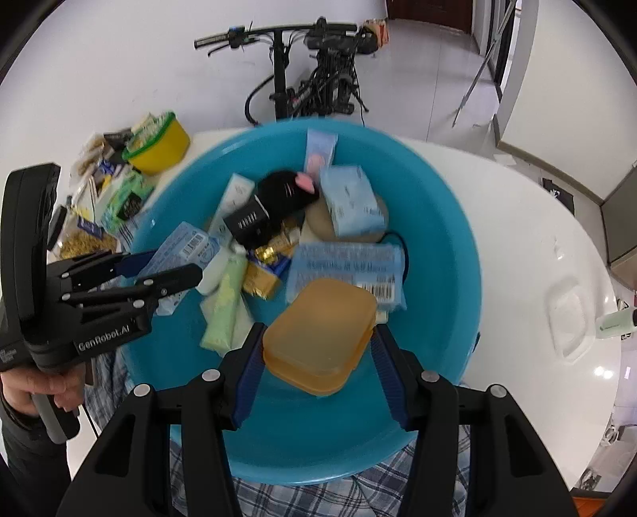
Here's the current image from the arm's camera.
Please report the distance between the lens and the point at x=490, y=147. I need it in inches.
42.3in

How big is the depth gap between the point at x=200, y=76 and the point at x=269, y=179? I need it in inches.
17.0in

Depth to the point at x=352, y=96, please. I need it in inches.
51.3in

